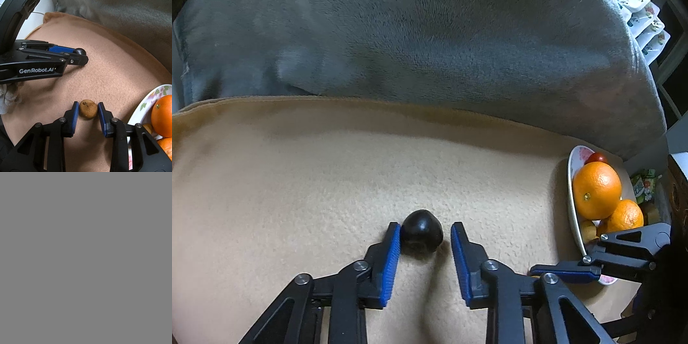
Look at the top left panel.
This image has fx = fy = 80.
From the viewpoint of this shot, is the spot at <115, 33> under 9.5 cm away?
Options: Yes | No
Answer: No
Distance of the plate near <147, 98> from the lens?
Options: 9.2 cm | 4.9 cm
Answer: 9.2 cm
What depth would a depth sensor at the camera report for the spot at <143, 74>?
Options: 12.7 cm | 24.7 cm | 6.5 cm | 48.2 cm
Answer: 12.7 cm
